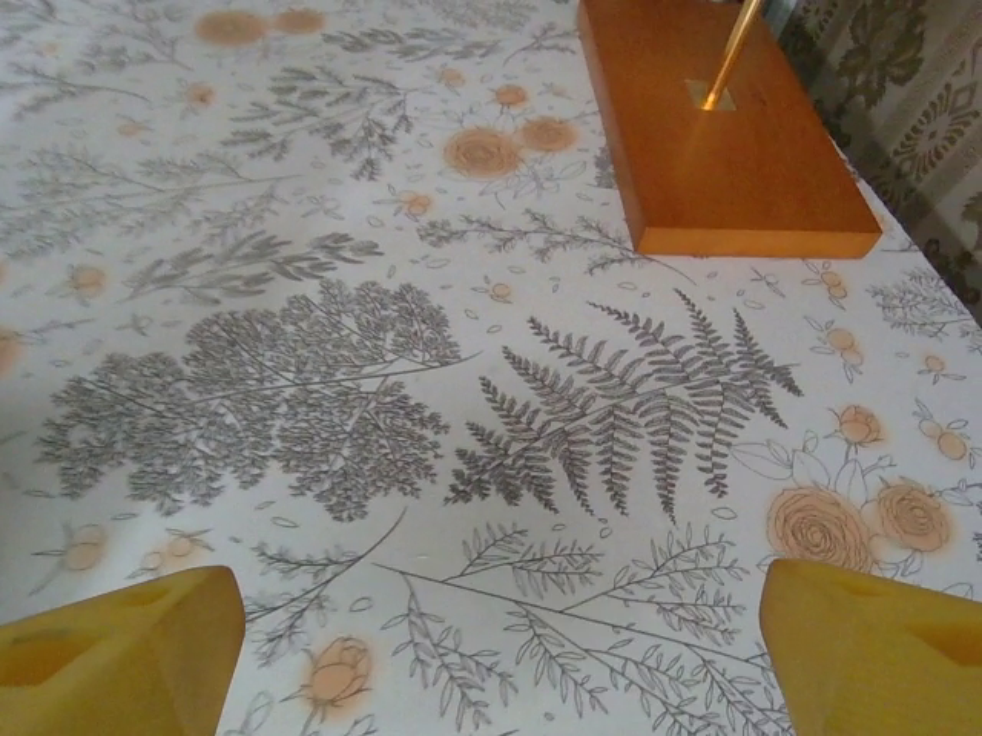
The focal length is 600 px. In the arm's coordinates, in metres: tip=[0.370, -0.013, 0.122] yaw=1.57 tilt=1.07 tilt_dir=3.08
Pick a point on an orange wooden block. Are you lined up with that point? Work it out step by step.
Orange wooden block: at (714, 129)
Spot straight below the gripper: (461, 686)
Error right in the picture ≈ 0.125 m
Error up in the picture ≈ 0.261 m
Picture right, in the arm's axes = (cos(yaw), sin(yaw)) = (cos(1.57), sin(1.57)) = (0.001, 1.000)
Picture up, in the arm's axes = (-sin(yaw), cos(yaw)) = (-1.000, 0.001)
Move = error right × picture right + error up × picture up = 0.125 × (0.001, 1.000) + 0.261 × (-1.000, 0.001) = (-0.261, 0.125) m
New position = tip + move = (0.370, -0.013) + (-0.261, 0.125) = (0.109, 0.112) m
Distance to move = √((-0.261)² + 0.125²) = 0.289 m
Lined up (within 0.02 m)? 0.289 ≥ 0.02, so no
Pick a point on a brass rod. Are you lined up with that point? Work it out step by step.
Brass rod: at (735, 46)
Spot straight below the gripper: (461, 686)
Error right in the picture ≈ 0.133 m
Error up in the picture ≈ 0.293 m
Picture right, in the arm's axes = (cos(yaw), sin(yaw)) = (cos(1.57), sin(1.57)) = (0.001, 1.000)
Picture up, in the arm's axes = (-sin(yaw), cos(yaw)) = (-1.000, 0.001)
Move = error right × picture right + error up × picture up = 0.133 × (0.001, 1.000) + 0.293 × (-1.000, 0.001) = (-0.293, 0.133) m
New position = tip + move = (0.370, -0.013) + (-0.293, 0.133) = (0.077, 0.120) m
Distance to move = √((-0.293)² + 0.133²) = 0.322 m
Lined up (within 0.02 m)? 0.322 ≥ 0.02, so no
